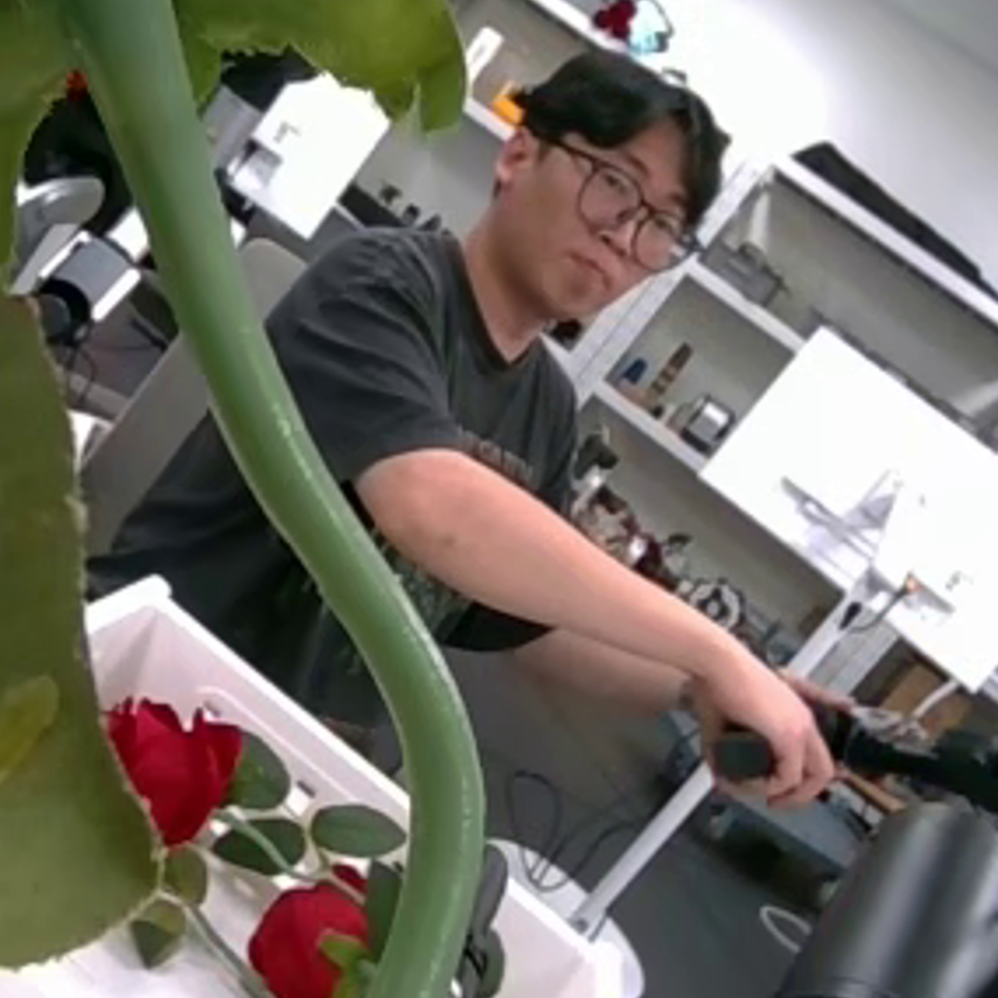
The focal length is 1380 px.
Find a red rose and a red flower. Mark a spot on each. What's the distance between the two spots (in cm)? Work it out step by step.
Red rose: pixel (180, 775), depth ≈ 74.6 cm
Red flower: pixel (285, 947), depth ≈ 72.9 cm
Gap in the image plane ≈ 10.4 cm
Depth gap = 74.6 - 72.9 = 1.7 cm
Straight-line distance = √(gap in the image plane² + depth gap²) = √(10.4² + 1.7²) = 10.5 cm
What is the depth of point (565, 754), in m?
3.898
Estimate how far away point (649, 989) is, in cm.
303.9
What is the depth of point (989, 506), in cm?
284.5
